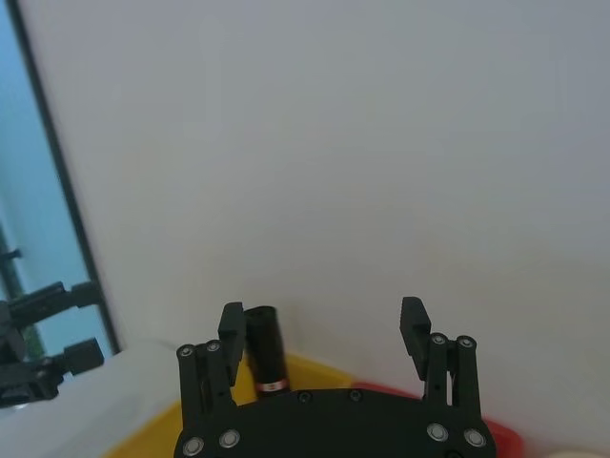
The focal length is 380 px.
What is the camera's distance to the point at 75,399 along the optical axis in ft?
1.948

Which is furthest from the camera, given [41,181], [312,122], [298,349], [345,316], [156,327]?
[41,181]

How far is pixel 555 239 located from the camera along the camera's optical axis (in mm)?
287

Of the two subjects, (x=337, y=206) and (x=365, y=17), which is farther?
(x=337, y=206)

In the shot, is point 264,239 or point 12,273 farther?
point 12,273

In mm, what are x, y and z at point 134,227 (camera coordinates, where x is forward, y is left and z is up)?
(678, 312, 2)

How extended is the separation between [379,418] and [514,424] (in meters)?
0.334

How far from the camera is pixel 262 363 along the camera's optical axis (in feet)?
1.425

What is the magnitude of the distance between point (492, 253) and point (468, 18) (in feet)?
0.621

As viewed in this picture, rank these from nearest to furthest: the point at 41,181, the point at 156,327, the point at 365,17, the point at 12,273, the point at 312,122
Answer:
the point at 365,17, the point at 312,122, the point at 156,327, the point at 41,181, the point at 12,273

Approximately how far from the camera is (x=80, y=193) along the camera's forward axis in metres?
0.776

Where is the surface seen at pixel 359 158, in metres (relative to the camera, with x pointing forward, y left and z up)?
(0.375, -0.053, 0.070)

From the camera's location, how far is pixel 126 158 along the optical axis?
0.634 metres

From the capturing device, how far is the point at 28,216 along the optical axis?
3.435 feet

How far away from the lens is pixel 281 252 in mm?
481

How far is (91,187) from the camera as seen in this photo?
735mm

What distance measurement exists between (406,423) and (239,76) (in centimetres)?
42.3

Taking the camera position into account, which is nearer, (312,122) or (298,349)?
(312,122)

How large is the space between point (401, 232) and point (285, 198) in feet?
0.490

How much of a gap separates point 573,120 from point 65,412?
0.727 metres

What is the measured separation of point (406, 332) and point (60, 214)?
963 millimetres

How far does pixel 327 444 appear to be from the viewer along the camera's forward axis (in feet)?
0.322

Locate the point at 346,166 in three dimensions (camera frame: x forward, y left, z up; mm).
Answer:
(388, -41, 64)
